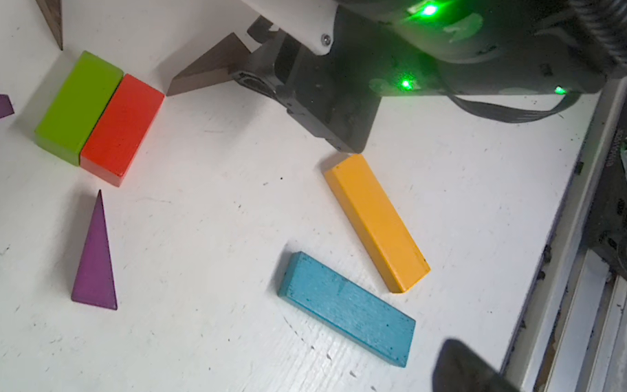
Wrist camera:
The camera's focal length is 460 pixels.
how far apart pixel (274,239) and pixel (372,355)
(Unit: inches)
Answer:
~3.7 in
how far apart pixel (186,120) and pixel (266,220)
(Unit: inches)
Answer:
~3.4 in
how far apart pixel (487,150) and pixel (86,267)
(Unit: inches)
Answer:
~13.1 in
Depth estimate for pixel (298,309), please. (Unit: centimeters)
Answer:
~32.6 cm
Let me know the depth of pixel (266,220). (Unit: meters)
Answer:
~0.330 m
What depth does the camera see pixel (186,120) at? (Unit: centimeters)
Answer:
~31.7 cm
